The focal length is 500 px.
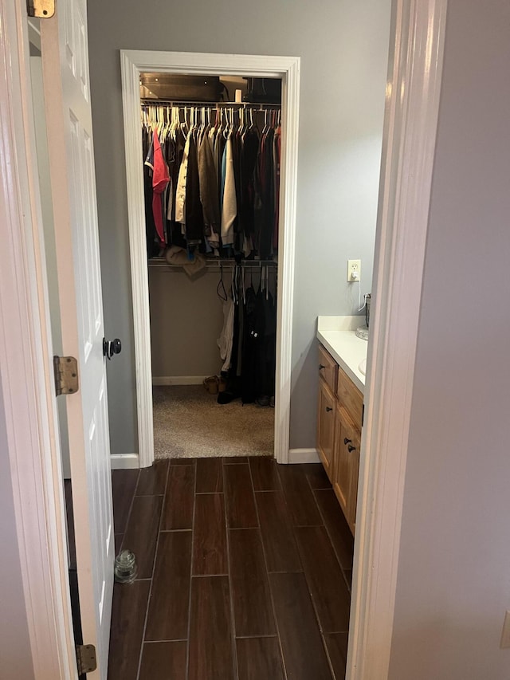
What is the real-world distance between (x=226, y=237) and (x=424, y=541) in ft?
8.94

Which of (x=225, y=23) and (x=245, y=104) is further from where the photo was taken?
(x=245, y=104)

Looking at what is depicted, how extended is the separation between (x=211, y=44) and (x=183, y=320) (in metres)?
2.31

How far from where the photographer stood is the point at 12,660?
1196 mm

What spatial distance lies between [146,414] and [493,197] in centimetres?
230

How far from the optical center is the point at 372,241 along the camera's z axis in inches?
111

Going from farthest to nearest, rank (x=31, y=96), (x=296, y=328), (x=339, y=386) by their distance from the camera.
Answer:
(x=296, y=328) → (x=339, y=386) → (x=31, y=96)

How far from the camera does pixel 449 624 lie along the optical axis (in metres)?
1.34

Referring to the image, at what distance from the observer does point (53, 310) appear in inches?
86.7

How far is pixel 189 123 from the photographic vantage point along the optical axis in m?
3.72

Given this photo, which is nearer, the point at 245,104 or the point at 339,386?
the point at 339,386

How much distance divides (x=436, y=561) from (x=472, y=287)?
71 cm

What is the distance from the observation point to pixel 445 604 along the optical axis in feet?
4.34

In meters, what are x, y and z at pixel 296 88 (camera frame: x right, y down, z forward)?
(0.21, -1.28, 2.56)

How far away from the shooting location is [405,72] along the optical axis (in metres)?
1.04

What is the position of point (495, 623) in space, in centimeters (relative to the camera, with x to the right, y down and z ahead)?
(65, 76, 135)

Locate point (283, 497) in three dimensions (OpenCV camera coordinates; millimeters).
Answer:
(153, 847, 2711)

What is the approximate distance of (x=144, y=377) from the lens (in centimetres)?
288

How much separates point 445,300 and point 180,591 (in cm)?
159

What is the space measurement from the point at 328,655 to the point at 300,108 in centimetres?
244

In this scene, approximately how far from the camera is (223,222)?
3.54 m

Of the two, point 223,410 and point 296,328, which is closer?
point 296,328

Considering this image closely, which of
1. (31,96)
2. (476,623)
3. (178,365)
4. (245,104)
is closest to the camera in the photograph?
(31,96)
